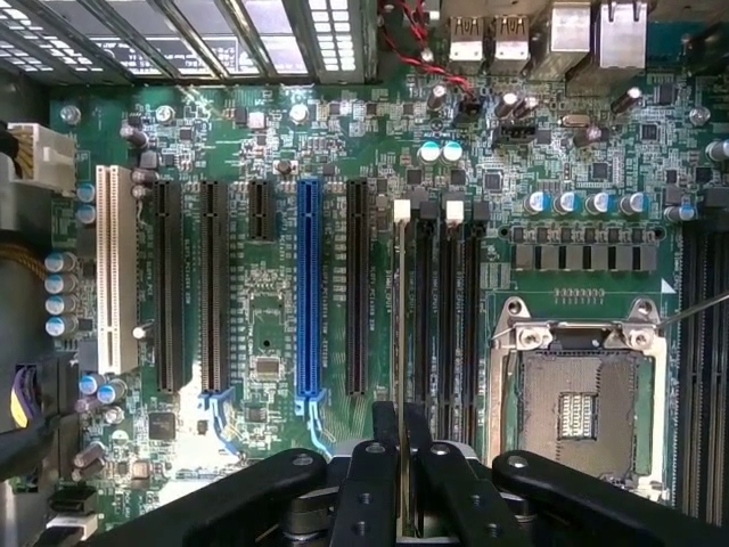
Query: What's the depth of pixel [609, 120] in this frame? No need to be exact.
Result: 19 centimeters
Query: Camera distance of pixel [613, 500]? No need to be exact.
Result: 8 centimeters
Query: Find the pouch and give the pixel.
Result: can't see any pouch
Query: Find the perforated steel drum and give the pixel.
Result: perforated steel drum not visible
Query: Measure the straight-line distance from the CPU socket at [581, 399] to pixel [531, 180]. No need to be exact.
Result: 10 centimeters
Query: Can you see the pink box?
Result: no
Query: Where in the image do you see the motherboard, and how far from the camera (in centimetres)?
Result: [273, 170], 19 centimeters
